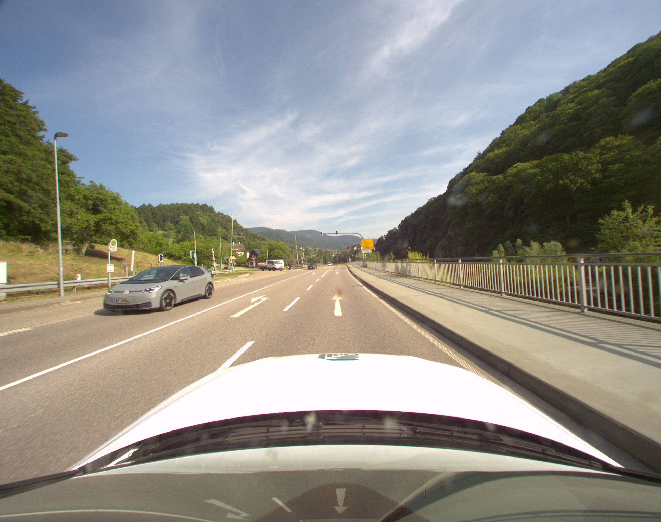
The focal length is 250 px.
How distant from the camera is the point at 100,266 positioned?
2521cm

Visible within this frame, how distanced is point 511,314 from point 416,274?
9785 mm

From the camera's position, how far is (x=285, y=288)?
15237 mm

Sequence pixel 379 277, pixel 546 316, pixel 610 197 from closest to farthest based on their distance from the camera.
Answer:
pixel 546 316
pixel 379 277
pixel 610 197

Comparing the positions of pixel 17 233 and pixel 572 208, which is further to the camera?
pixel 572 208

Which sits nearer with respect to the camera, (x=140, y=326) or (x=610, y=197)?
(x=140, y=326)

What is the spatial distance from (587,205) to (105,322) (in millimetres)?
99499

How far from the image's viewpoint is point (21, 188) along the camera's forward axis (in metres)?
22.0

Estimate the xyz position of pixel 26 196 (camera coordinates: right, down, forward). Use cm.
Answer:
(-3186, -641, 2550)

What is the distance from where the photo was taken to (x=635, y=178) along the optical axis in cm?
5912

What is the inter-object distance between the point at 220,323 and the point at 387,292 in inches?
263

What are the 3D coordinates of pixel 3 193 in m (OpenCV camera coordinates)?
(-26.79, -5.31, 19.99)

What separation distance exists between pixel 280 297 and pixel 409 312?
6.27 metres

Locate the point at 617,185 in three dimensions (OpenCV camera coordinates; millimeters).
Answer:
(69686, -18120, 61059)

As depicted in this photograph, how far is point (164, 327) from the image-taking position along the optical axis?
19.9 feet

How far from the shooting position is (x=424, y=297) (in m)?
8.43

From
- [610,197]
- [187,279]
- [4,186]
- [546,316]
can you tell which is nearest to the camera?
[546,316]

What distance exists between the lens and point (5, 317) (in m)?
8.01

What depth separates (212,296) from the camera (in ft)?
37.5

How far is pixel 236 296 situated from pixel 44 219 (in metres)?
29.9

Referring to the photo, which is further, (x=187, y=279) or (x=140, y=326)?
(x=187, y=279)

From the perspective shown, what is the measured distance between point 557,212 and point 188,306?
322 ft

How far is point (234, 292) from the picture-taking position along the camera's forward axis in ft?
44.7
